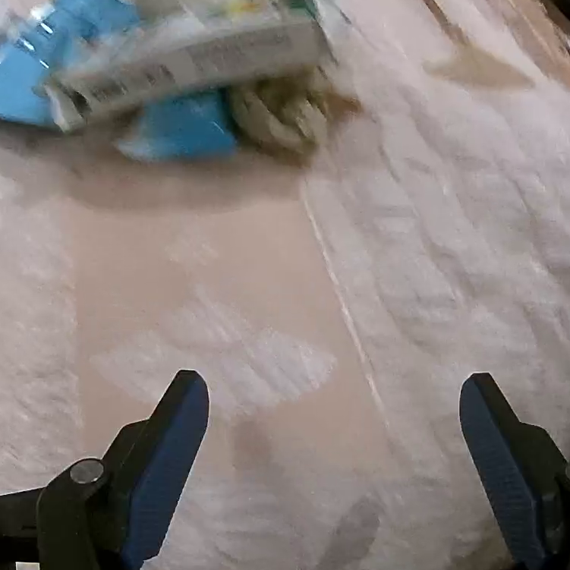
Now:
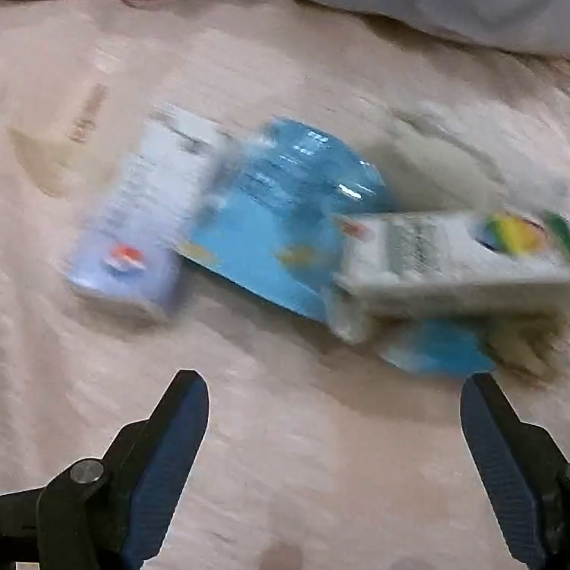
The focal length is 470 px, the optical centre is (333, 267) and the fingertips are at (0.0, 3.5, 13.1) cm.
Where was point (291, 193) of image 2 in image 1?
[53, 38]
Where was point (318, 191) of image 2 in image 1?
[75, 30]
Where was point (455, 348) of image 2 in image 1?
[191, 127]
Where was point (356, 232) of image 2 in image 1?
[94, 47]
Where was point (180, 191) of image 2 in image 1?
out of view
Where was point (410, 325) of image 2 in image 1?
[143, 112]
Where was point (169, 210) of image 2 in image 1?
out of view
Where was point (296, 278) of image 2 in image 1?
[42, 99]
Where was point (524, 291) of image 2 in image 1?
[241, 48]
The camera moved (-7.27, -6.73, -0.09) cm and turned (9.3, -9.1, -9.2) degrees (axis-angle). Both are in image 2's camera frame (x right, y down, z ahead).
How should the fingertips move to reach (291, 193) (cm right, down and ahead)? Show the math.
In image 1: (53, 38)
Lens distortion: too large to triangulate
Depth by eye ~ 22.6 cm
Right of the camera = (x - centre x) * depth / focal length = (291 - 333) * 22.6 / 470 = -2.0 cm
Down from the camera = (y - centre y) * depth / focal length = (193 - 267) * 22.6 / 470 = -3.6 cm
Offset = (right, down, depth) - fingertips = (-2.0, -3.6, 22.6) - (0.0, 3.5, 13.1) = (-2.0, -7.1, 9.5) cm
Would the fingertips close on that exact spot? no
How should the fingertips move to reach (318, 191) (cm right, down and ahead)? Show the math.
In image 1: (75, 30)
Lens distortion: too large to triangulate
Depth by eye ~ 22.6 cm
Right of the camera = (x - centre x) * depth / focal length = (318 - 333) * 22.6 / 470 = -0.7 cm
Down from the camera = (y - centre y) * depth / focal length = (191 - 267) * 22.6 / 470 = -3.7 cm
Offset = (right, down, depth) - fingertips = (-0.7, -3.7, 22.6) - (0.0, 3.5, 13.1) = (-0.7, -7.2, 9.5) cm
Would the fingertips close on that exact spot? no
